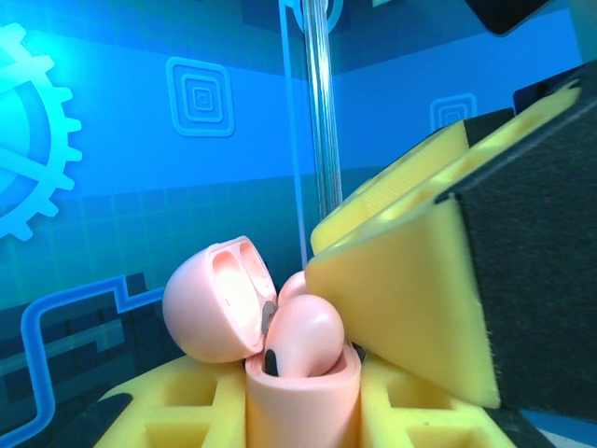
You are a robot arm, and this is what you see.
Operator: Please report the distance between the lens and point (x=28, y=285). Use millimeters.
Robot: Point (x=28, y=285) sits about 403 mm away.
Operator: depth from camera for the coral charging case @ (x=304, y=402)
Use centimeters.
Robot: It's 6.0 cm away.
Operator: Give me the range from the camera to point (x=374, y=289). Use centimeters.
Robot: Roughly 6.6 cm.
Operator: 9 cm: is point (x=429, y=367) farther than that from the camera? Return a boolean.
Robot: False
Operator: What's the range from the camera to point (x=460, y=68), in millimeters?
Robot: 585 mm or so.
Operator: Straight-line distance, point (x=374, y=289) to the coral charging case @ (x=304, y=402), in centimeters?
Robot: Somewhere around 2.3 cm.
